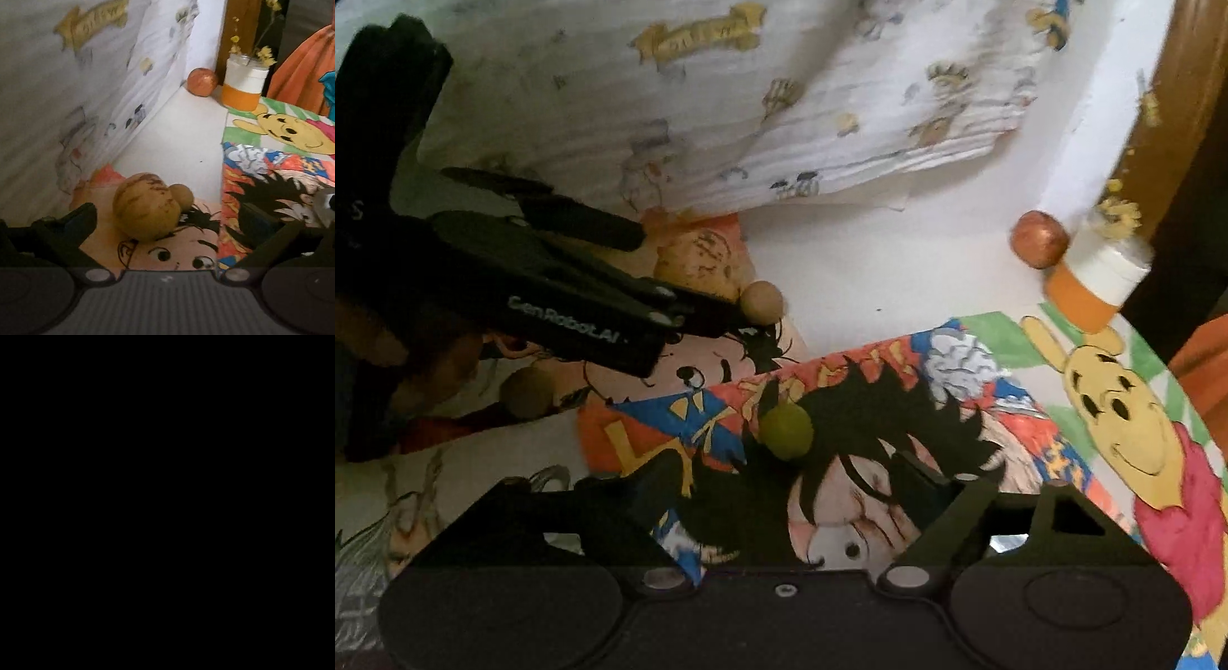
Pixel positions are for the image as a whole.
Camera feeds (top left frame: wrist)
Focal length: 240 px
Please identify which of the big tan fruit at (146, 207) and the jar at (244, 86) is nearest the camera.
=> the big tan fruit
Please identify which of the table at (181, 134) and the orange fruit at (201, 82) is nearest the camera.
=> the table
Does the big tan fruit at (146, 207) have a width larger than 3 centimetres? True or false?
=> true
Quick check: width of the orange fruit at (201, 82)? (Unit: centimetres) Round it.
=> approx. 6 centimetres
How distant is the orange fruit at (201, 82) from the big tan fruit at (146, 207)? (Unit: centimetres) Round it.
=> approx. 36 centimetres
